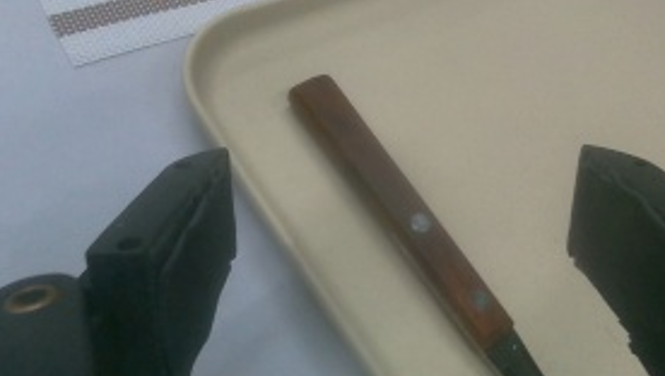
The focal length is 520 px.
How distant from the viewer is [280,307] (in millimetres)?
149

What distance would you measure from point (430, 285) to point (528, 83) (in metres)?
0.103

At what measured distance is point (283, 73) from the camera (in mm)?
187

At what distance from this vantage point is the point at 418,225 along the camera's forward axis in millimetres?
157

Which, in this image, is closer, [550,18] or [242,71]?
[242,71]

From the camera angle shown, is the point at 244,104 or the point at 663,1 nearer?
the point at 244,104

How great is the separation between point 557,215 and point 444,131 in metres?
0.049

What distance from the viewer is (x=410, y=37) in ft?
0.686

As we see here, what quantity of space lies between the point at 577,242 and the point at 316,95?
10.1 centimetres

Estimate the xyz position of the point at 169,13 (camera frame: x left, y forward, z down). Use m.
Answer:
(0.062, 0.196, -0.066)

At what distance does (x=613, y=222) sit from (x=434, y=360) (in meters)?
0.075

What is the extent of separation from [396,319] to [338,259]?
24mm

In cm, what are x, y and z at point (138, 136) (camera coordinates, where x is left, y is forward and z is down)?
(6.1, 16.7, -1.7)

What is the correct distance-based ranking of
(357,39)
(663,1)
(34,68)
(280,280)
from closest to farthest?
(280,280)
(34,68)
(357,39)
(663,1)

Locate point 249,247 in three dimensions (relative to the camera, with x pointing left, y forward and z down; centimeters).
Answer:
(2.4, 15.6, 1.7)

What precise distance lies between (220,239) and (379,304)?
0.072 metres

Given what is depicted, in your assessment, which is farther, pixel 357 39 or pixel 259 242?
pixel 357 39

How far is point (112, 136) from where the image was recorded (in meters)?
0.166

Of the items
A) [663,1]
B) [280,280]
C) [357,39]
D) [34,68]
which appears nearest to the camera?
[280,280]

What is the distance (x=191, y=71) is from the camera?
0.548ft

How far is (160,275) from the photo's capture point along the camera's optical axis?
0.070 meters

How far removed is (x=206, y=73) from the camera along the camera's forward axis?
0.581 feet

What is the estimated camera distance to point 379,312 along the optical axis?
14.9 centimetres
